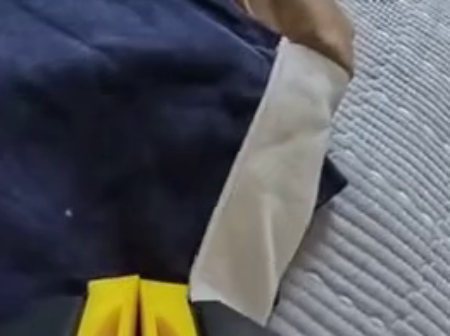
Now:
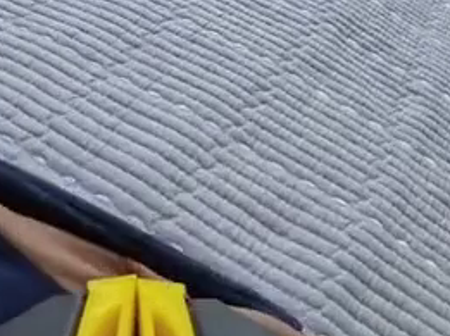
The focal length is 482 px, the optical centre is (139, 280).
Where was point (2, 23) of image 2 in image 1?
out of view
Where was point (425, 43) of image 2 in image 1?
out of view
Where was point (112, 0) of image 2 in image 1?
out of view
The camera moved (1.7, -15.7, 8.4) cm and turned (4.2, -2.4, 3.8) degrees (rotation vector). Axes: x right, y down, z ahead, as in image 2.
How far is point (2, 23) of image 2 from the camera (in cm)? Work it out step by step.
In image 1: out of view, so can't triangulate
Estimated depth: about 23.9 cm
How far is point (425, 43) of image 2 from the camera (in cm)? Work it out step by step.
In image 1: out of view, so can't triangulate
Estimated depth: about 27.7 cm
